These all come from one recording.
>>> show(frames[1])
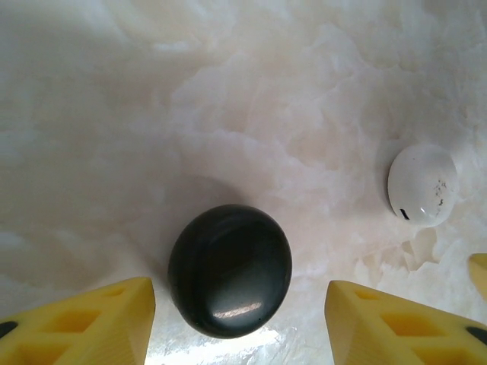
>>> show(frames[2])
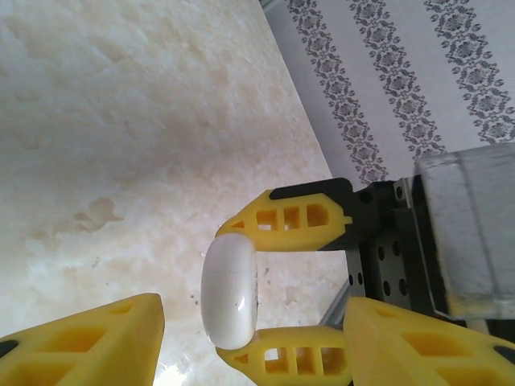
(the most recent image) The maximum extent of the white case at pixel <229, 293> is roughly 4.7 centimetres.
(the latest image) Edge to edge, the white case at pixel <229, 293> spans 2.4 centimetres.
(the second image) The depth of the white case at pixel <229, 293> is 12.2 centimetres.
